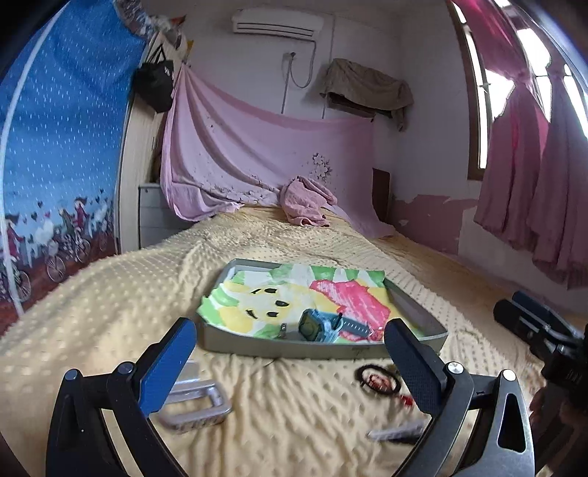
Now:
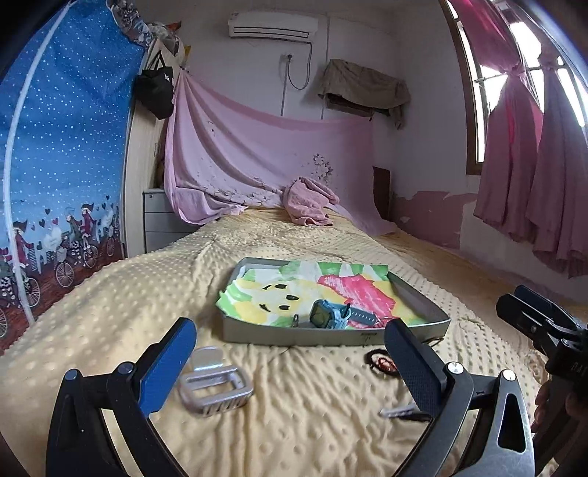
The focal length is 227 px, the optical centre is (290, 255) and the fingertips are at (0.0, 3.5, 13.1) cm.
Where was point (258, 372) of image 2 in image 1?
[239, 387]
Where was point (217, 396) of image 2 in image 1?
[191, 414]
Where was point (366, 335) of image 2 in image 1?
[357, 350]
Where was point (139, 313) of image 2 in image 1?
[119, 316]
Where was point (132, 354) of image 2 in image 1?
[108, 360]
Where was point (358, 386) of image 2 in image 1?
[345, 405]
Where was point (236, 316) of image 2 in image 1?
[219, 324]
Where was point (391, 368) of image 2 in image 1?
[383, 386]
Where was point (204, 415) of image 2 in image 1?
[178, 431]
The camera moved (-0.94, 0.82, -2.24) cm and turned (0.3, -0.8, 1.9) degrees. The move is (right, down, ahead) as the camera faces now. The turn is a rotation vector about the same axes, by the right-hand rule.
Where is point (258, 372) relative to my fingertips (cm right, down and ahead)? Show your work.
Same point in image 1: (239, 387)
Lens distortion: too large to triangulate
Depth: about 21.1 cm
Right of the camera: about -3.3 cm
Down from the camera: about 12.1 cm
Offset = (right, down, depth) - fingertips = (-3.3, 12.1, 21.1) - (0.0, 3.5, 13.1) = (-3.3, 8.6, 8.0) cm
If I closed now, would that point be between the fingertips? no
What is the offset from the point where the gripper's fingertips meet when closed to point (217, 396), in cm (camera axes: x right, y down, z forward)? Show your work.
Same point in image 1: (191, 414)
Lens distortion: too large to triangulate
Depth: about 14.7 cm
Right of the camera: about -5.8 cm
Down from the camera: about 11.1 cm
Offset = (right, down, depth) - fingertips = (-5.8, 11.1, 14.7) - (0.0, 3.5, 13.1) = (-5.8, 7.6, 1.6) cm
If I closed now, would that point be between the fingertips? no
